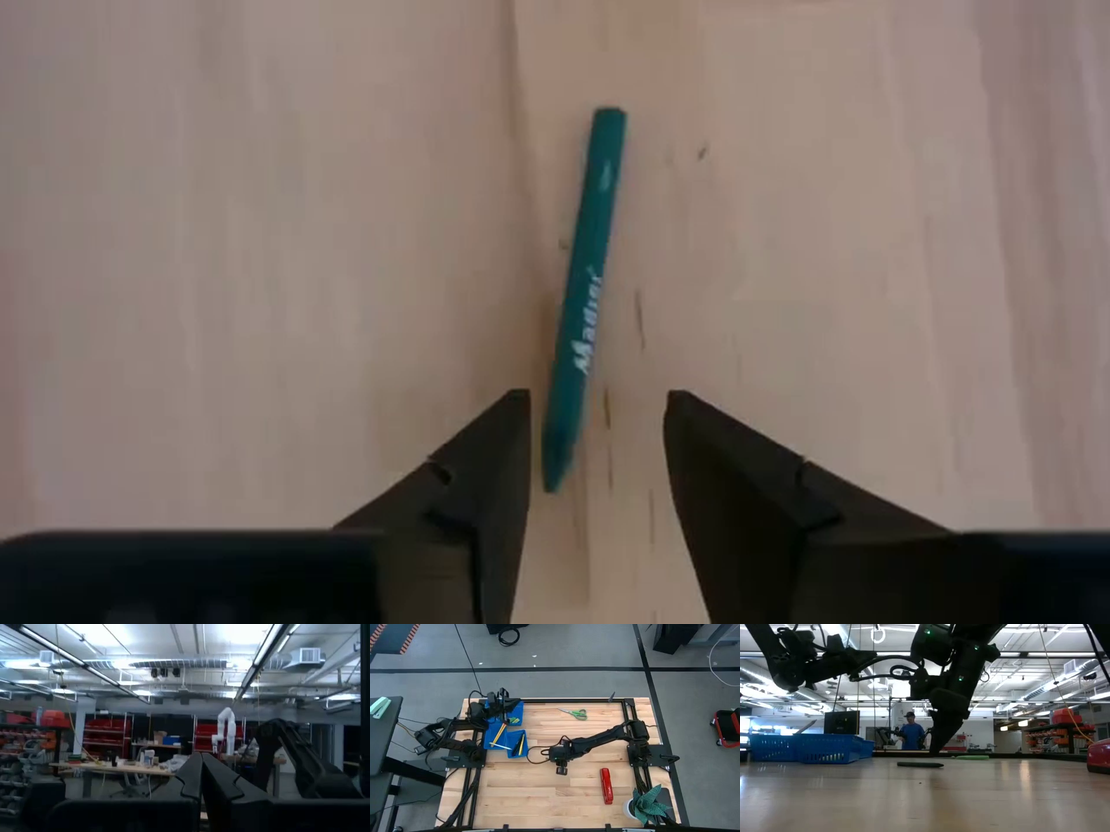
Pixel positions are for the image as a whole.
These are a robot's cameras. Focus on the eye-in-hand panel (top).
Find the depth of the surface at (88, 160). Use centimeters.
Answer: Around 12.7 cm.
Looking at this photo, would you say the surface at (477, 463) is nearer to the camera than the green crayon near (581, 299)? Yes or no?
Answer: Yes.
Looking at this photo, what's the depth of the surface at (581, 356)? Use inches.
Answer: Around 4.9 in.
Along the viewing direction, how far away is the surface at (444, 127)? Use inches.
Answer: Around 5.1 in.
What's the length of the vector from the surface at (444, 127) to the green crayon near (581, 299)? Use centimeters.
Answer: Around 5.1 cm.
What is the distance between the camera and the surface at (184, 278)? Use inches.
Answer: Around 5.0 in.
